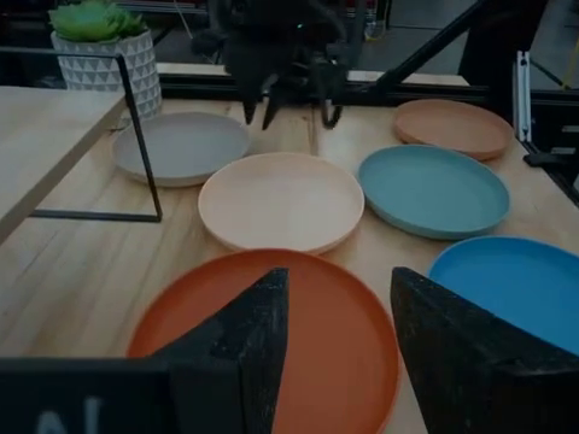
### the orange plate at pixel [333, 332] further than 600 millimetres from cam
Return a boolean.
False

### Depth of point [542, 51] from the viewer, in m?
2.91 metres.

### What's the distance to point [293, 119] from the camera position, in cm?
64 centimetres.

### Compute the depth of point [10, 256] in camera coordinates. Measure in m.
0.39 metres.

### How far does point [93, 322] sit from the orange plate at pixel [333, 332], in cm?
20 centimetres.

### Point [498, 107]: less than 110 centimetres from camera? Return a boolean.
True

